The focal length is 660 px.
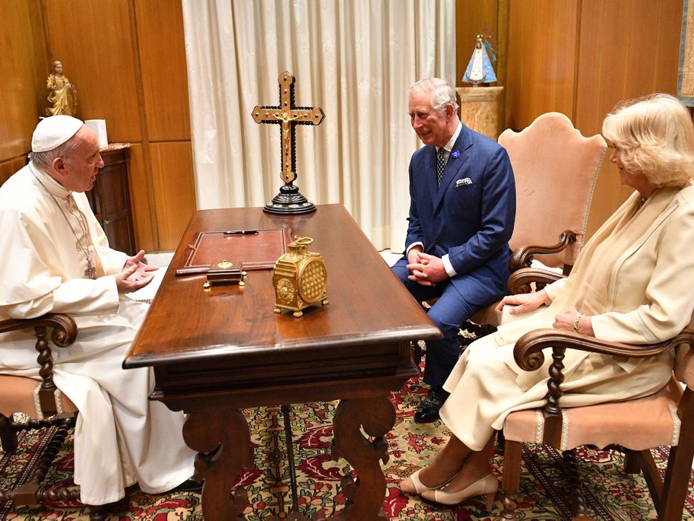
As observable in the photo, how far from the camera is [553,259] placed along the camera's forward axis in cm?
334

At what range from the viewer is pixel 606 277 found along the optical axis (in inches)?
85.7

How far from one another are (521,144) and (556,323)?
1557 mm

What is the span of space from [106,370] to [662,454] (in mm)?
2267

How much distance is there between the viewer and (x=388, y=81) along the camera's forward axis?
5.64 meters

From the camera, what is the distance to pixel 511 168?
297 cm

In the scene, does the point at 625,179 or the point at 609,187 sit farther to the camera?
the point at 609,187

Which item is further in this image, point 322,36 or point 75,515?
point 322,36

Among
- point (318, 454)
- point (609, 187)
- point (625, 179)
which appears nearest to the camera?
point (625, 179)

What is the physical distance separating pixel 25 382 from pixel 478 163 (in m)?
2.03

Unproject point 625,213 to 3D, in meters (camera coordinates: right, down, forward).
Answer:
(0.94, -0.16, 2.23)

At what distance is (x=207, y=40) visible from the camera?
5260 mm

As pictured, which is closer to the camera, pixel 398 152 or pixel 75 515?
pixel 75 515

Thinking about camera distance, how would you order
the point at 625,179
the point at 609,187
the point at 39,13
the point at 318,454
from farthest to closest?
the point at 39,13 > the point at 609,187 > the point at 318,454 > the point at 625,179

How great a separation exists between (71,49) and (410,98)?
139 inches

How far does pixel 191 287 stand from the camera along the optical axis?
2195 millimetres

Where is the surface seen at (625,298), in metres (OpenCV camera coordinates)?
(0.88, 0.12, 2.10)

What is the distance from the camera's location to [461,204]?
3012 mm

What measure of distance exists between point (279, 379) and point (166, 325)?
36 centimetres

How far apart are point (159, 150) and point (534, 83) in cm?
315

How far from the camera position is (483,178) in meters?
2.95

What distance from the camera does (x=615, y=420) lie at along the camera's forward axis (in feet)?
6.63

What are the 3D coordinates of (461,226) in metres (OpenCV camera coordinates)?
(0.53, -0.16, 3.06)
